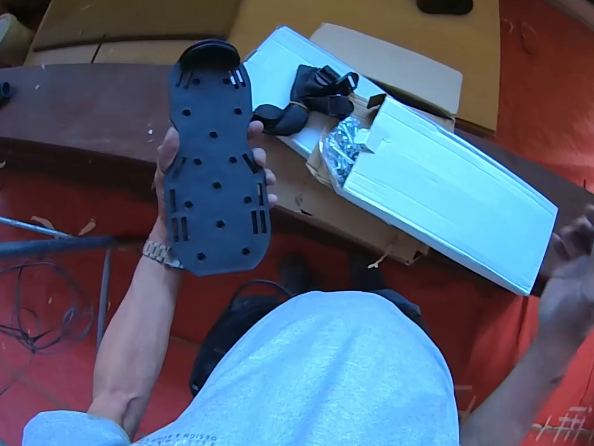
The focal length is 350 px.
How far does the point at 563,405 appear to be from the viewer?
131.9 centimetres

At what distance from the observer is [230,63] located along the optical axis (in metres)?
0.42

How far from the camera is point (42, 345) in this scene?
0.66 meters

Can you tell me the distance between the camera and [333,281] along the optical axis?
1438 mm

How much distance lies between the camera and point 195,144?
410 mm

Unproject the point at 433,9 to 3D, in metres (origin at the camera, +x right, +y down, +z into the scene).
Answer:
(0.578, -0.913, 1.198)

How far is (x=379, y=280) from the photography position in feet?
4.62

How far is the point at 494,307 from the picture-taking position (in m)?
1.37

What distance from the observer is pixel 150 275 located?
418mm

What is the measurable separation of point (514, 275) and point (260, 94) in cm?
44.8

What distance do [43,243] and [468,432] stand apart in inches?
34.55

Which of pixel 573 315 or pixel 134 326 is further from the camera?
pixel 134 326

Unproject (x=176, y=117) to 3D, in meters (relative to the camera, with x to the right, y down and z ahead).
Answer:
(-0.146, -0.132, 0.398)

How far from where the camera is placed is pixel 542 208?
43.3 cm

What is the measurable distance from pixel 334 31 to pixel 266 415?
58.8cm

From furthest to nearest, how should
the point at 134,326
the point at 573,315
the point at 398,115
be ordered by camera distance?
1. the point at 398,115
2. the point at 134,326
3. the point at 573,315

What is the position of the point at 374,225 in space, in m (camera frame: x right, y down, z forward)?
(0.113, 0.003, 0.503)

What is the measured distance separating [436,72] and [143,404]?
686 mm

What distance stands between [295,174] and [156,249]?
22.5 cm

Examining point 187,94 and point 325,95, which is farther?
point 325,95

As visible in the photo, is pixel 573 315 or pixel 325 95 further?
pixel 325 95

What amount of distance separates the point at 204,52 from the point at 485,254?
1.508ft

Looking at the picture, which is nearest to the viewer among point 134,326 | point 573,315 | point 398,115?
point 573,315
